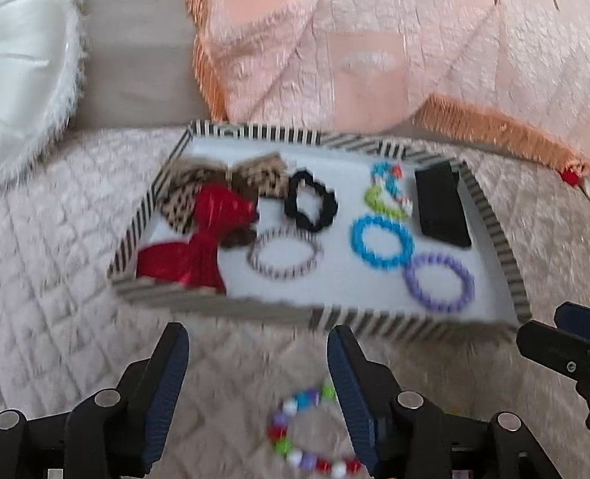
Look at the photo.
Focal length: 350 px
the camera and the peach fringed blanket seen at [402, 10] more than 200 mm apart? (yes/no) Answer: Yes.
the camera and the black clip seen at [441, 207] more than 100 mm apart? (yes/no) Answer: Yes.
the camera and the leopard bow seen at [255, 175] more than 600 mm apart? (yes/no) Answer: No.
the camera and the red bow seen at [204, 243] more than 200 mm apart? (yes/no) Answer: Yes.
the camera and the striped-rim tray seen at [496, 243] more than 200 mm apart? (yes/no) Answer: Yes.
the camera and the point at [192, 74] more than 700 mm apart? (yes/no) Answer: No.
